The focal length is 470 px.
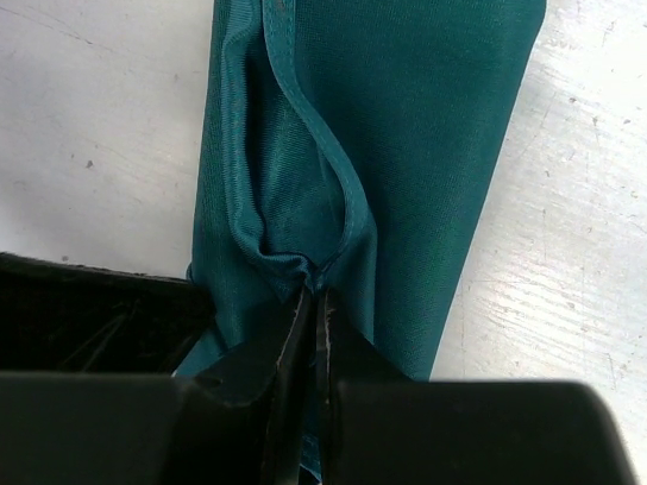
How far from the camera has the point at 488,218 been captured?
13.7cm

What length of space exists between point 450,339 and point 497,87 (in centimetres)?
7.9

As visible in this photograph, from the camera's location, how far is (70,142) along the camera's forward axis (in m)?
0.16

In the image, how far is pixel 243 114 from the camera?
135mm

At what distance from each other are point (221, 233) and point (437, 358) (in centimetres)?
8.2

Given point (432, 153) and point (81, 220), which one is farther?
point (81, 220)

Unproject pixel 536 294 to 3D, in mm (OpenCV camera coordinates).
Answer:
(65, 16, 140)

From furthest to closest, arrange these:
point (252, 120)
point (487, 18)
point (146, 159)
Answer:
point (146, 159) > point (252, 120) > point (487, 18)

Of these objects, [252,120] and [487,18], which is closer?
[487,18]

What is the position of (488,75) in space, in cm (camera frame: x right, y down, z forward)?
(4.3, -4.4, 12.1)

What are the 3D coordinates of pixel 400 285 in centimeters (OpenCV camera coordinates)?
(2.3, 1.3, 13.8)

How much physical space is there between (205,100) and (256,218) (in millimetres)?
41

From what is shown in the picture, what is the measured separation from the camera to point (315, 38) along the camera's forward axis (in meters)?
0.13

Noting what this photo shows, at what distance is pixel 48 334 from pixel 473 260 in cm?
11.4

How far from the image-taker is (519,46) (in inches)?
4.67

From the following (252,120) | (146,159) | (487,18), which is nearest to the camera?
(487,18)

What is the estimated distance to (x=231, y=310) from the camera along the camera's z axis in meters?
0.15

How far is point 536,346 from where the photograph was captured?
145 mm

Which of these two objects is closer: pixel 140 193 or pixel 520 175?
pixel 520 175

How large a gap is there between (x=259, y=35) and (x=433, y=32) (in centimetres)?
4.7

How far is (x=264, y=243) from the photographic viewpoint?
0.14 m

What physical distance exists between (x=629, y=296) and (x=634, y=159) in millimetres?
40

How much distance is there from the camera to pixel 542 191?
0.431ft
